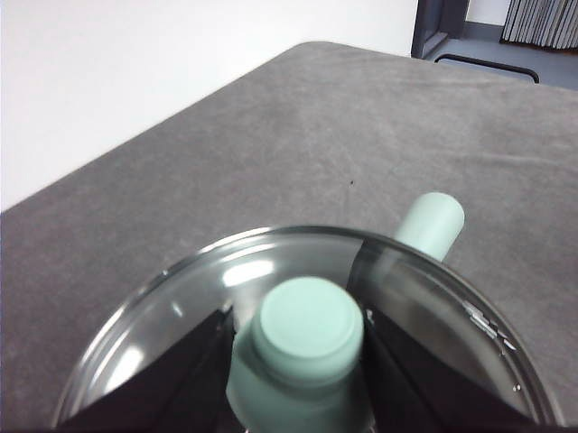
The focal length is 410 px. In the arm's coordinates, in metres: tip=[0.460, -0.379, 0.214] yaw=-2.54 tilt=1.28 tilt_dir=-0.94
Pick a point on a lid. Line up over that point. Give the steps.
Lid: pixel (432, 304)
Going straight down, the gripper lands at: (299, 315)
Gap right in the picture ~ 0.053 m
Gap up in the picture ~ 0.036 m
Picture right, in the arm's axes = (cos(yaw), sin(yaw)) = (cos(-2.54), sin(-2.54)) = (-0.824, -0.566)
Picture up, in the arm's axes = (-sin(yaw), cos(yaw)) = (0.566, -0.824)
Move = gap right * picture right + gap up * picture up = 0.053 * (-0.824, -0.566) + 0.036 * (0.566, -0.824) = (-0.023, -0.060) m
New position = tip + move = (0.460, -0.379) + (-0.023, -0.060) = (0.437, -0.439) m
Distance to move = sqrt((-0.023)**2 + (-0.060)**2) = 0.064 m
Lined up before moving (within 0.02 m)? 0.064 >= 0.02, so no
